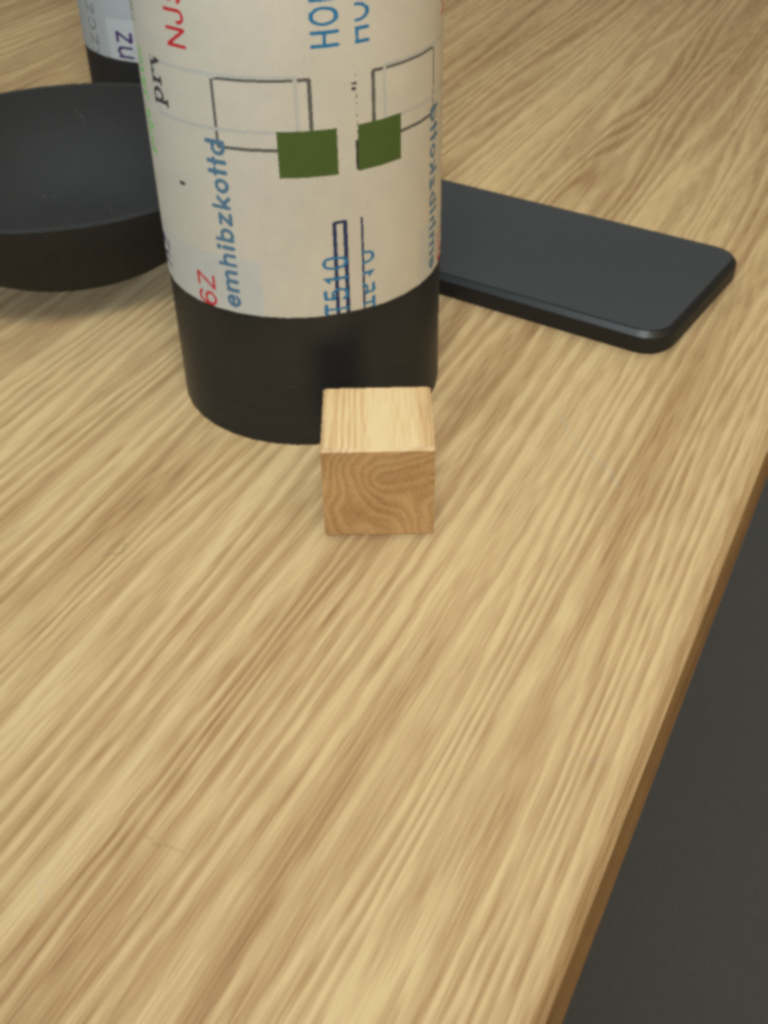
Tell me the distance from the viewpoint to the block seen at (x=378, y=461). Looks like 26.9 cm.
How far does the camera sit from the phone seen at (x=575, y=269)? Its depth is about 37.6 cm.
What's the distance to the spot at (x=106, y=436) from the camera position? Depth: 32.0 cm.
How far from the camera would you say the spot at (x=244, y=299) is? Around 28.9 cm.
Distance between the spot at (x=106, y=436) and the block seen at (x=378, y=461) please Somewhere around 9.3 cm.
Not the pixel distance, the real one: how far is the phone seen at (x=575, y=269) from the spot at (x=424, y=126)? ~11.3 cm
